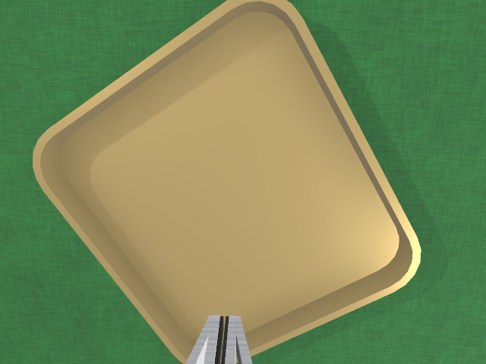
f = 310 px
Query: Tell me how far into the scene the tray located at <231, 183> sits, measured from the camera.
[a] 0.209 m
[b] 0.308 m
[c] 0.671 m
[d] 0.455 m
Result: b
Query: 0.43 m forward along the gripper axis — would that still leave it short of the surface at <397, 196>?
[a] Yes
[b] No
Result: b
Query: Range to the surface at <101, 352>?
[a] 0.820 m
[b] 3.846 m
[c] 0.379 m
[d] 1.776 m
Result: c
